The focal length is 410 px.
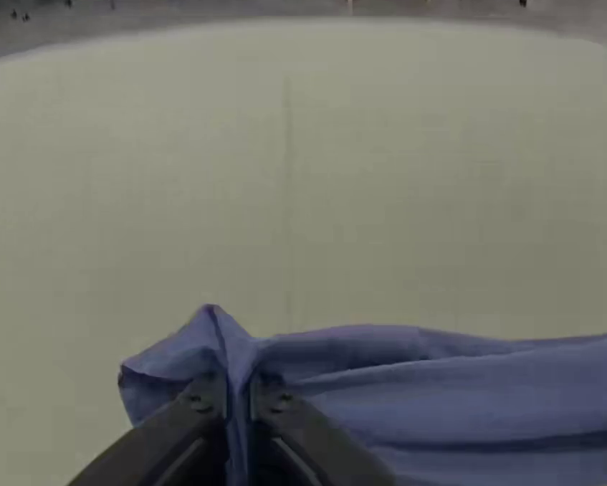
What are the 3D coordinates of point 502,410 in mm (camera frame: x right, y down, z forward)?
(93, 77, 166)

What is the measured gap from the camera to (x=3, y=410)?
31.3 cm

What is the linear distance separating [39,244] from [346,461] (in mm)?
498

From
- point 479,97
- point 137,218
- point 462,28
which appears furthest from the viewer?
point 462,28

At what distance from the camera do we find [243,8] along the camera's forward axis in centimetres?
218.9

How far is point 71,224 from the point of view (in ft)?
1.534

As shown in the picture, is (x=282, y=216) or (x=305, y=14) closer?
(x=282, y=216)

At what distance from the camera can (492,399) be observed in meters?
0.168

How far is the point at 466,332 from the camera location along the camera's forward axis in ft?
1.233

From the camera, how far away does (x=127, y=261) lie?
43.2cm

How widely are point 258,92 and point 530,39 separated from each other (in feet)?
2.214

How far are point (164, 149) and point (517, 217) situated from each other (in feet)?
1.596

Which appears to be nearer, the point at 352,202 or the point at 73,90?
the point at 352,202

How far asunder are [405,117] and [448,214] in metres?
0.199

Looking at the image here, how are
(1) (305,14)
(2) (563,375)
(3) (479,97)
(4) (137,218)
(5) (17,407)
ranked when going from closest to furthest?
1. (2) (563,375)
2. (5) (17,407)
3. (4) (137,218)
4. (3) (479,97)
5. (1) (305,14)

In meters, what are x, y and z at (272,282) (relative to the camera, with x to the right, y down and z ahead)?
(-0.031, 0.040, 0.416)

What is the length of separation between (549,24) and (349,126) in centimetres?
250.2

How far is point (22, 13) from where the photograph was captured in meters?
2.729

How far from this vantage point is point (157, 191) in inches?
19.78

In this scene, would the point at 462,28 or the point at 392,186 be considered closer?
the point at 392,186

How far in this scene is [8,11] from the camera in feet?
9.533

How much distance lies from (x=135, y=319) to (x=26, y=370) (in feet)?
0.435

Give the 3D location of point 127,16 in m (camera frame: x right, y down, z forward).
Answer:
(-1.169, -1.550, 2.301)
